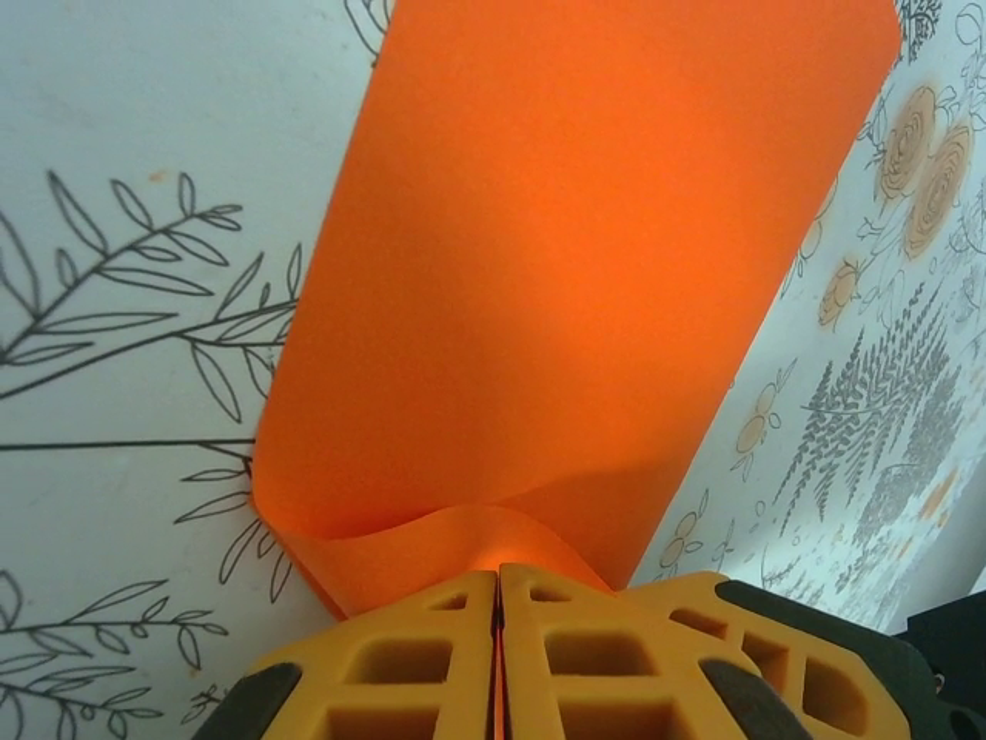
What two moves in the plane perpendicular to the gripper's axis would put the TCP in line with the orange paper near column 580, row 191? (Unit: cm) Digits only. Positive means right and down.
1.1, -5.8
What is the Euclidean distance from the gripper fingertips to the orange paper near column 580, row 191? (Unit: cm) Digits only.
6.1
